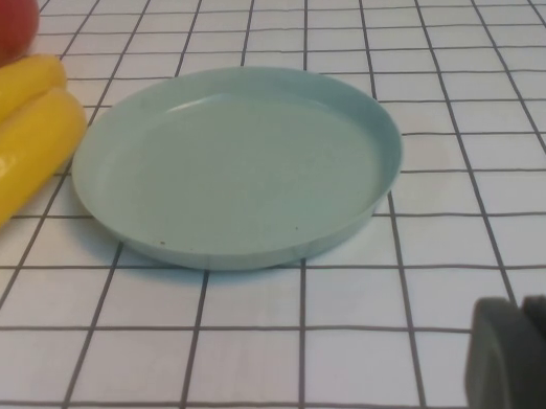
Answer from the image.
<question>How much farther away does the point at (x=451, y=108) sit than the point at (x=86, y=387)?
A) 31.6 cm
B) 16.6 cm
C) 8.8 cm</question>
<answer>B)</answer>
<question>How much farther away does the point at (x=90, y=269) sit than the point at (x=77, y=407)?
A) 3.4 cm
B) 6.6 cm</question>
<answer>B)</answer>
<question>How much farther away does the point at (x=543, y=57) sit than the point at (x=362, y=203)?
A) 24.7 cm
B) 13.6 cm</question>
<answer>B)</answer>
